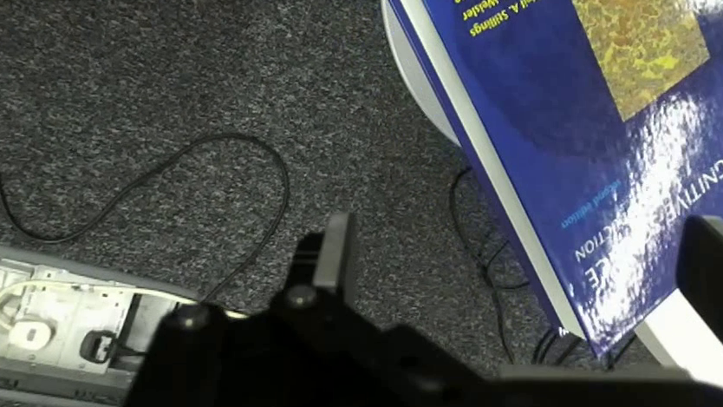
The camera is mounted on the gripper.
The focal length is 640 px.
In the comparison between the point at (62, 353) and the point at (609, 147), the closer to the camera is the point at (609, 147).
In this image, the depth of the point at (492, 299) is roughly 43.6 in.
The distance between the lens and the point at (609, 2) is 12.0 in.
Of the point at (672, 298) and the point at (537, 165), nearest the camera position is the point at (537, 165).
